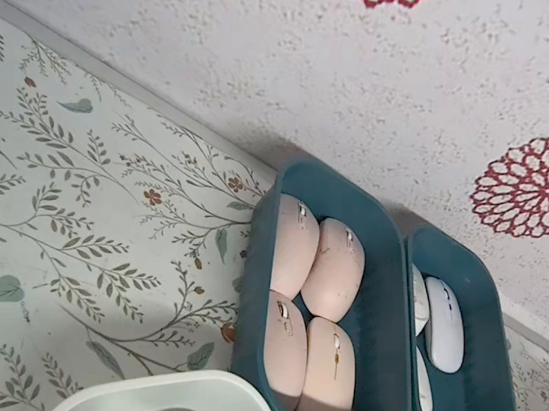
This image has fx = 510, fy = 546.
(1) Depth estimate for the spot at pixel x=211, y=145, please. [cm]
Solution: 52.4
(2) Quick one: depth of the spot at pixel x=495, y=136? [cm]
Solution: 52.7
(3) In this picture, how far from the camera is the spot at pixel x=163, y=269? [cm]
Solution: 42.6
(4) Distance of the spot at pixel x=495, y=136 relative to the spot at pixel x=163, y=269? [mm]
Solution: 358
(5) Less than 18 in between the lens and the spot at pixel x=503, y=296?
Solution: no
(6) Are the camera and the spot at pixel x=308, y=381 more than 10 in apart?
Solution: yes
